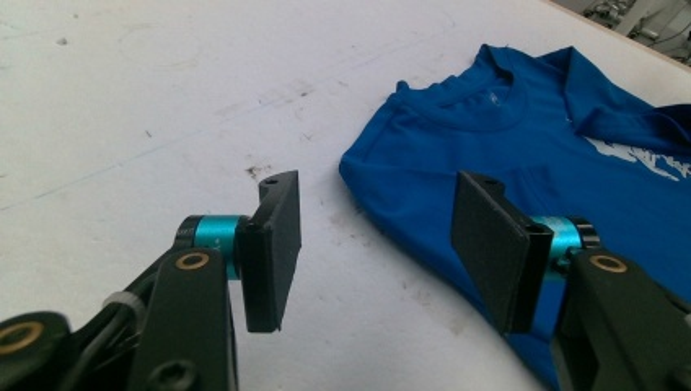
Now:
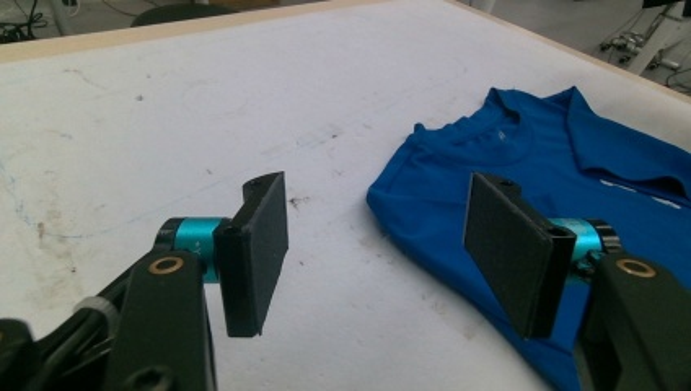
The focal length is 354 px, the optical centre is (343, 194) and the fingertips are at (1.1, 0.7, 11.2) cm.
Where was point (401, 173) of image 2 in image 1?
[380, 138]
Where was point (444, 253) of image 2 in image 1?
[428, 234]
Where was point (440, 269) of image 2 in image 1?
[424, 252]
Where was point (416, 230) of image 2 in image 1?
[397, 206]
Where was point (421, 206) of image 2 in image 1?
[403, 177]
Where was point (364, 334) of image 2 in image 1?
[333, 333]
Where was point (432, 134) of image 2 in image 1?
[417, 94]
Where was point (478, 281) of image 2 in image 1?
[463, 272]
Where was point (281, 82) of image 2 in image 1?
[243, 30]
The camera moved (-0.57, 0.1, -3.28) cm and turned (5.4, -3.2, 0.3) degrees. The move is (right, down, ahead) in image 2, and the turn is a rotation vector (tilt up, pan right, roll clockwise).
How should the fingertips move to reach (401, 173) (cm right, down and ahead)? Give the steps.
Match in image 1: (380, 138)
Lens distortion: small
Without the rotation = (380, 138) rotated by (-5.4, 3.2, -0.3) degrees = (399, 171)
Parallax in x = 399 - 401 = -2 px, too small to triangulate
Estimated depth ~ 24.2 cm
Right of the camera = (x - centre x) * depth / focal length = (401 - 343) * 24.2 / 354 = 4.0 cm
Down from the camera = (y - centre y) * depth / focal length = (173 - 194) * 24.2 / 354 = -1.4 cm
From the fingertips = (right, down, depth) - fingertips = (4.0, -1.4, 24.2) - (1.1, 0.7, 11.2) = (2.9, -2.1, 13.0) cm
If I closed now, would that point be between the fingertips? no
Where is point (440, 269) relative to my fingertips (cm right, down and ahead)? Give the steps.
Match in image 1: (424, 252)
Lens distortion: small
Without the rotation = (424, 252) rotated by (-5.4, 3.2, -0.3) degrees = (447, 288)
Parallax in y = 288 - 269 = 19 px
Pixels from centre = 288 - 194 = 94 px
Depth = (focal length * move down - pixels from centre * move ahead) / parallax = (354 * 0.1 - 94 * (-3.28)) / 19 = (35.4 - (-308.32)) / 19 = 343.72 / 19 = 18.1 cm
Right of the camera = (x - centre x) * depth / focal length = (440 - 343) * 18.1 / 354 = 5.0 cm
Down from the camera = (y - centre y) * depth / focal length = (269 - 194) * 18.1 / 354 = 3.8 cm
From the fingertips = (right, down, depth) - fingertips = (5.0, 3.8, 18.1) - (1.1, 0.7, 11.2) = (3.9, 3.1, 6.9) cm
If I closed now, would that point be between the fingertips? no
